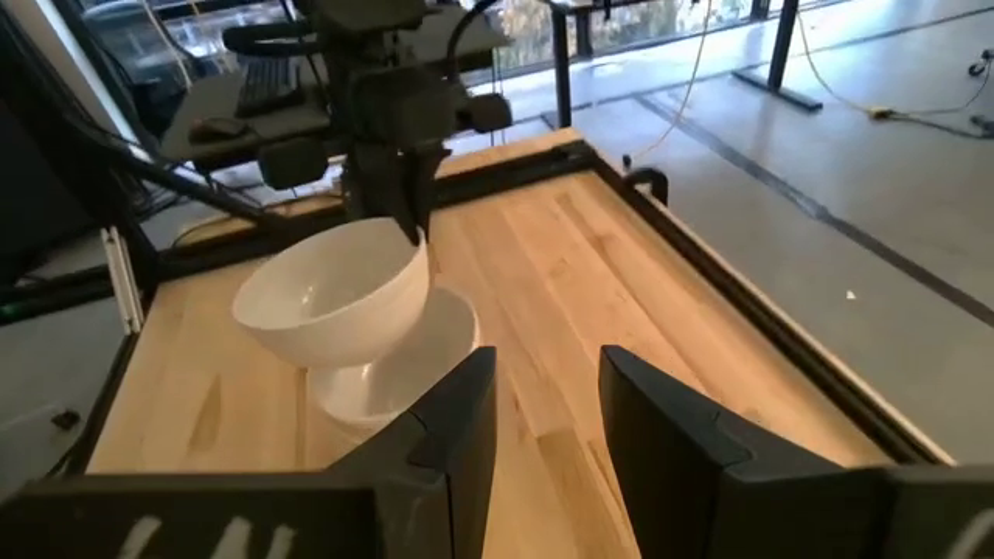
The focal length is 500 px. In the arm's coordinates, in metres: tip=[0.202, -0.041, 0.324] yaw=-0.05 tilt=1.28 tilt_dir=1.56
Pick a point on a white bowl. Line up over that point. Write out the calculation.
White bowl: at (361, 280)
Going straight down, the gripper lands: below the picture
Offset right in the picture ≈ -0.172 m
Offset up in the picture ≈ 0.301 m
Picture right, in the arm's axes = (cos(yaw), sin(yaw)) = (cos(-0.05), sin(-0.05)) = (0.999, -0.050)
Picture up, in the arm's axes = (-sin(yaw), cos(yaw)) = (0.050, 0.999)
Move = offset right × picture right + offset up × picture up = -0.172 × (0.999, -0.050) + 0.301 × (0.050, 0.999) = (-0.157, 0.309) m
Goal = tip + move = (0.202, -0.041) + (-0.157, 0.309) = (0.045, 0.268) m
Distance to move = √((-0.157)² + 0.309²) = 0.347 m
Lined up to begin with (within 0.02 m)? 0.347 ≥ 0.02, so no
